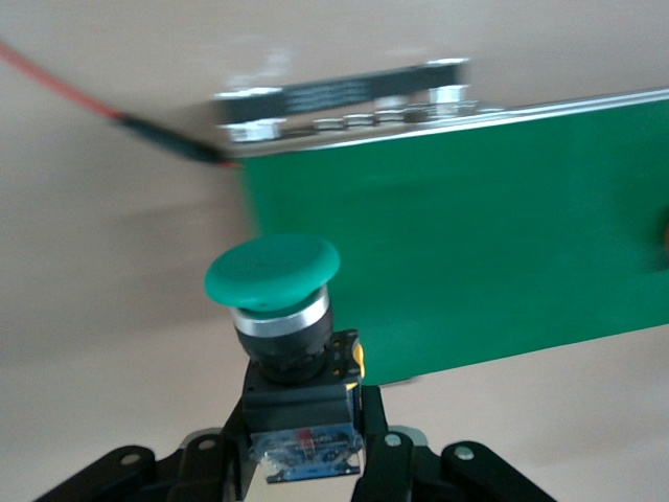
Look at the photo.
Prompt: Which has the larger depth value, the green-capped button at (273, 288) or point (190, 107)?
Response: Point (190, 107), by depth.

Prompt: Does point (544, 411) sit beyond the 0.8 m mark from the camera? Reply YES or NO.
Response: NO

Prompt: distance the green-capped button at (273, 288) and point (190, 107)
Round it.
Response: 0.16 m or so.

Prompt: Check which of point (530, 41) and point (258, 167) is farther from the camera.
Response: The farther one is point (530, 41).

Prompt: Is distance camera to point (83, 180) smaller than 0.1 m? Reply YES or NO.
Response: NO

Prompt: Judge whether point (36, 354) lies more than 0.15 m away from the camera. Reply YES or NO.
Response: YES

